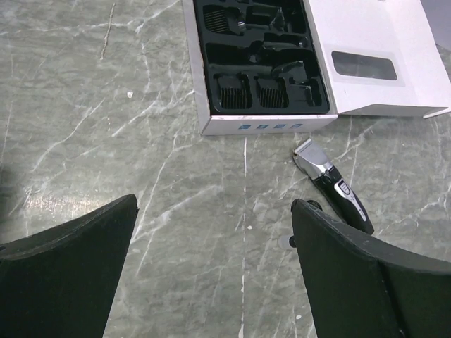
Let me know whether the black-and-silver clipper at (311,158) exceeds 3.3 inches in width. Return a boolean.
False
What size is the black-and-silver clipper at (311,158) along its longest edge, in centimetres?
About 17.6 centimetres
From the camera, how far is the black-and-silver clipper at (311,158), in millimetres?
About 422 millimetres
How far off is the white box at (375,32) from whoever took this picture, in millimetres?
About 518 millimetres
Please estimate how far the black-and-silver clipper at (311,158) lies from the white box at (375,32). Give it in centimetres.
About 30.5 centimetres
